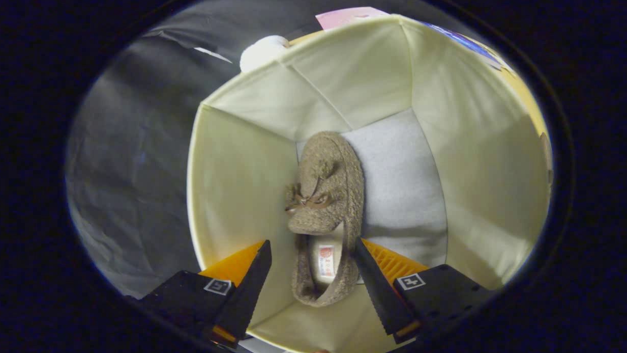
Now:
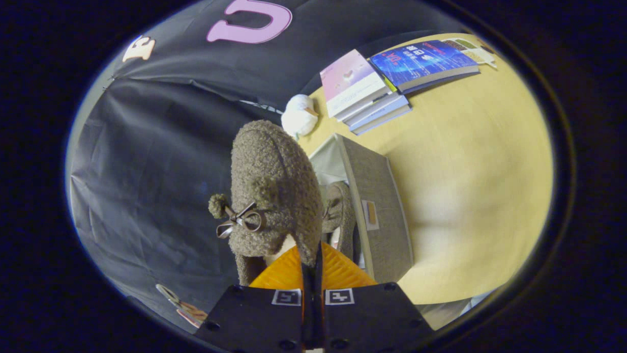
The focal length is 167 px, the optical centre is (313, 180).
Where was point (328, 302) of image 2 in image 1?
on the gripper
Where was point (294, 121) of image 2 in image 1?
[260, 57]
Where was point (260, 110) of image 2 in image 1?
[210, 58]
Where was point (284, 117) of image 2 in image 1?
[246, 53]
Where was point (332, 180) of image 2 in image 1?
[324, 127]
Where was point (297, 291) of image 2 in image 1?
on the gripper
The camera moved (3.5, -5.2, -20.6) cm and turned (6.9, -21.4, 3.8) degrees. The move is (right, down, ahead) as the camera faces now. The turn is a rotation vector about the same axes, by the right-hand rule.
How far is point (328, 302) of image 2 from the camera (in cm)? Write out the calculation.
In image 1: it moves with the camera, so can't triangulate
Depth by eye ≈ 5.5 cm
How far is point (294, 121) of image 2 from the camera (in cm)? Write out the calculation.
In image 1: (260, 57)
Lens distortion: too large to triangulate
Depth by eye ≈ 53.7 cm
